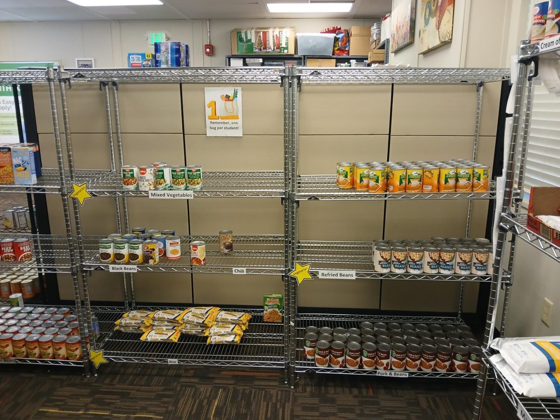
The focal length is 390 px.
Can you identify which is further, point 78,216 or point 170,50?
point 170,50

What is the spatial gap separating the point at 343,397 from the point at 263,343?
618 mm

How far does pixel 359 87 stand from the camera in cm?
247

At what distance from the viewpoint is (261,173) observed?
2621 millimetres

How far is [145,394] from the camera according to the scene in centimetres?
212

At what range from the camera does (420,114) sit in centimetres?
248

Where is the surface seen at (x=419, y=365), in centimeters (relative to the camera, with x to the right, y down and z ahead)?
(76, 85, 212)

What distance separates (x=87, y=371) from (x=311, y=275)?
1.45 metres

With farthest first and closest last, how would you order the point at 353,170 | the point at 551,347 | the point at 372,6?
the point at 372,6, the point at 353,170, the point at 551,347

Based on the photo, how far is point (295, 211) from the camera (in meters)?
2.04

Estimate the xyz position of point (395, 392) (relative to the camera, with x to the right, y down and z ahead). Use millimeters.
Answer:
(638, 1005, 2130)

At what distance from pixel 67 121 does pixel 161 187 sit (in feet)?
1.99

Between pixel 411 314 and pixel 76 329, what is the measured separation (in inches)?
87.1

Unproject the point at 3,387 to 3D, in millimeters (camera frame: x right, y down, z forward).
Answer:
(-1557, 997, 2177)

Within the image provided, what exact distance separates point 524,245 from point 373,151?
105cm

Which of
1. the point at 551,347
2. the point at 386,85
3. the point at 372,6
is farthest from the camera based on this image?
the point at 372,6

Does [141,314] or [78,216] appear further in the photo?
[141,314]

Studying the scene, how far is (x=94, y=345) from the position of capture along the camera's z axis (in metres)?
2.29

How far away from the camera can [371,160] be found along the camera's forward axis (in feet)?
8.45

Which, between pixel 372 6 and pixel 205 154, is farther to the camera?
pixel 372 6

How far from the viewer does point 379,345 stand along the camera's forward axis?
7.04ft

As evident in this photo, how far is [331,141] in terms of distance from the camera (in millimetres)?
2551

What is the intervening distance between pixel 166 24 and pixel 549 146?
20.0 ft
